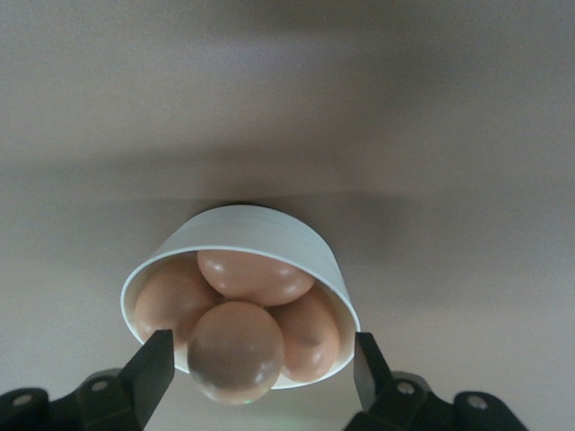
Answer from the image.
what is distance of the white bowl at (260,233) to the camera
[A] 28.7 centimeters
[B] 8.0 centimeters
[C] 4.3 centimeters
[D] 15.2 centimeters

D

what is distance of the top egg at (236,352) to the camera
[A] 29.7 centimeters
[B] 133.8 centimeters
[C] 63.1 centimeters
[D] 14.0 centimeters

D

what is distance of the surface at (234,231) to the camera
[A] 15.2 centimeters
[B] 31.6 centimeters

A

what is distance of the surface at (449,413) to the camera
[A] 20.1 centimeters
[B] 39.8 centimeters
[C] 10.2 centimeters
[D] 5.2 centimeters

C

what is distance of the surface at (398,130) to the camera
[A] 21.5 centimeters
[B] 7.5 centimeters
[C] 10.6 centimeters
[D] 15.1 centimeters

D

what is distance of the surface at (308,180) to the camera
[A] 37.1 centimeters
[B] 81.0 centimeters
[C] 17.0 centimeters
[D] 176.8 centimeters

C

